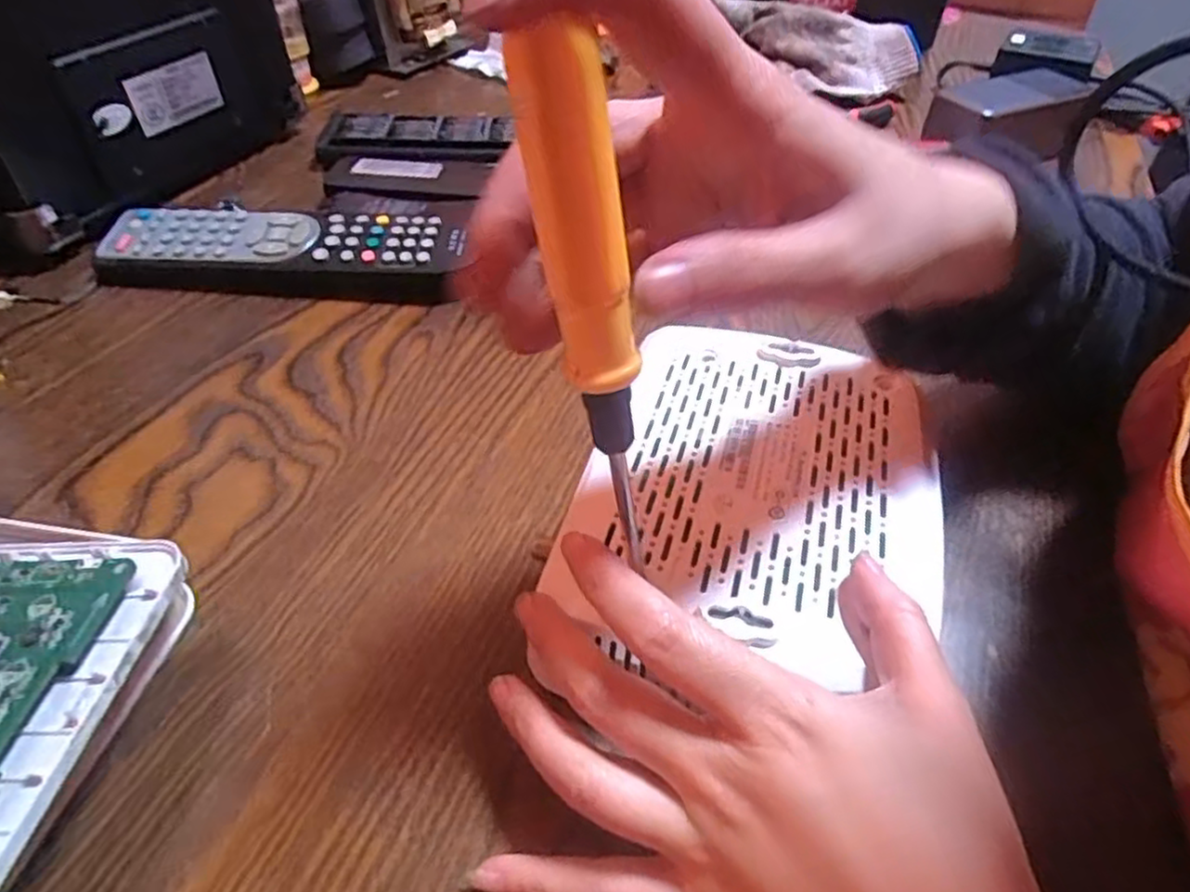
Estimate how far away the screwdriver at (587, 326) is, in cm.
17.6
